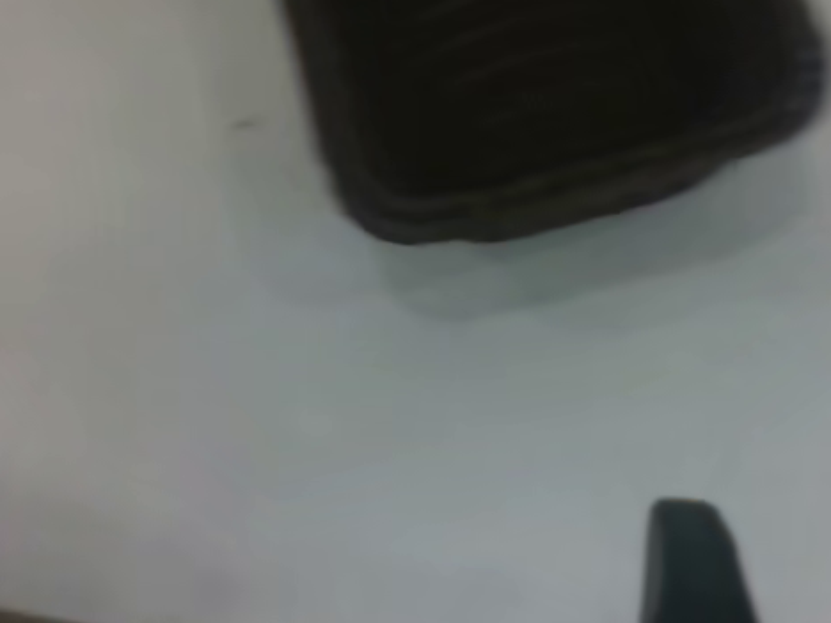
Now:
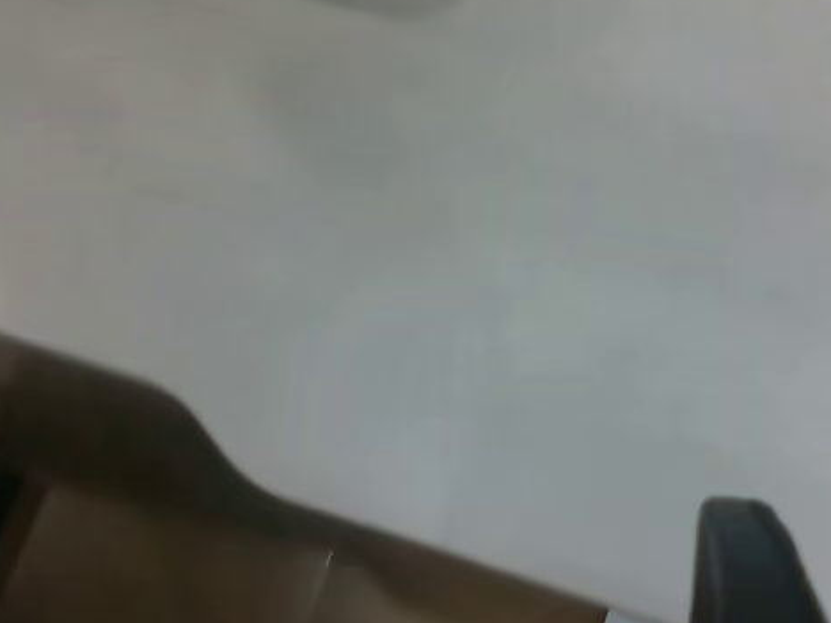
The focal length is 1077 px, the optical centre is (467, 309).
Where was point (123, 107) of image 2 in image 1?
[207, 401]
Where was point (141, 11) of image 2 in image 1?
[211, 310]
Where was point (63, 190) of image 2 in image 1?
[165, 488]
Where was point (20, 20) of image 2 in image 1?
[108, 336]
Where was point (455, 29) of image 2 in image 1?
[489, 277]
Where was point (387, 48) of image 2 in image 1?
[432, 306]
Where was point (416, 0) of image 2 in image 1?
[450, 257]
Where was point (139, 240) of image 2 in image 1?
[237, 524]
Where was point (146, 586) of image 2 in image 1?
out of view
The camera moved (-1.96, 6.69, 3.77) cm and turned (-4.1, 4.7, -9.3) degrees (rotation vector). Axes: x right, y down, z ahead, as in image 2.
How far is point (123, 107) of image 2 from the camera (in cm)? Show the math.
Match in image 1: (207, 401)
Lens distortion: small
Corrected for the turn = (207, 401) rotated by (4.1, -4.7, 9.3) degrees = (107, 274)
Disparity in y = 274 − 107 = 167 px
Pixels from centre = 274 − 309 = -35 px
Depth = (focal length × move down − pixels from centre × move ahead) / disparity = (1077 × 6.69 − (-35) × 3.77) / 167 = (7205.13 − (-131.95)) / 167 = 7337.08 / 167 = 43.9 cm
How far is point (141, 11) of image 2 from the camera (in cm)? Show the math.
Match in image 1: (211, 310)
Lens distortion: small
Corrected for the turn = (211, 310) rotated by (4.1, -4.7, 9.3) degrees = (124, 182)
Disparity in y = 182 − 11 = 171 px
Pixels from centre = 182 − 309 = -127 px
Depth = (focal length × move down − pixels from centre × move ahead) / disparity = (1077 × 6.69 − (-127) × 3.77) / 171 = (7205.13 − (-478.79)) / 171 = 7683.92 / 171 = 44.9 cm
